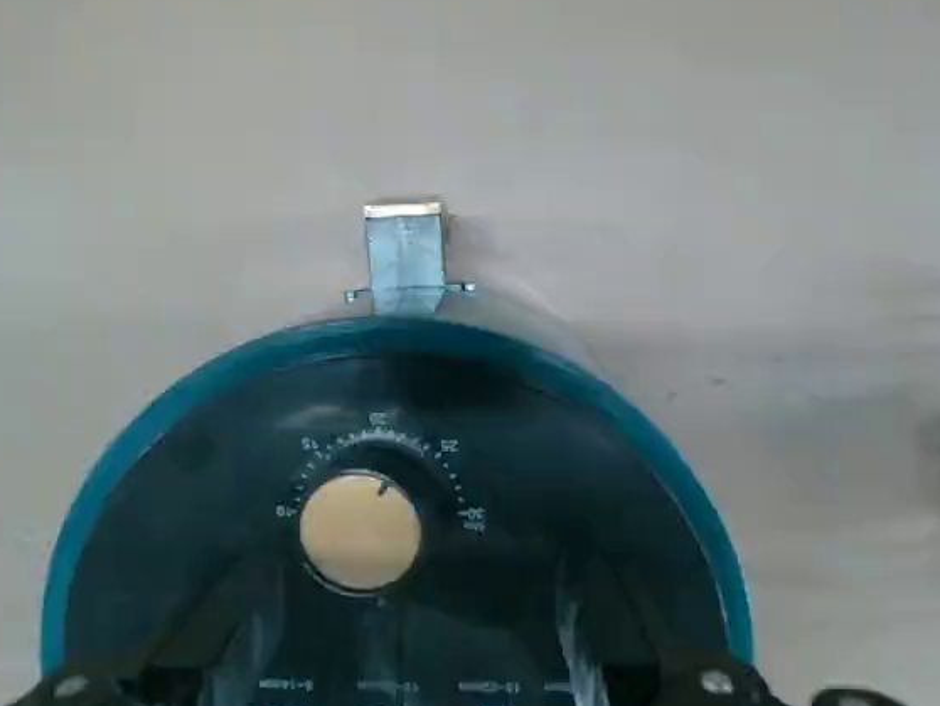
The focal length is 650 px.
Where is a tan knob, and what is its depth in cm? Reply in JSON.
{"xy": [359, 533], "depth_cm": 16.1}
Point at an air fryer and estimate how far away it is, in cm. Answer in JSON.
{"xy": [630, 529], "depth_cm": 18.0}
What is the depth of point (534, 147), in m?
0.420
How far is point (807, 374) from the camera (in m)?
0.432
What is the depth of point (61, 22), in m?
0.420
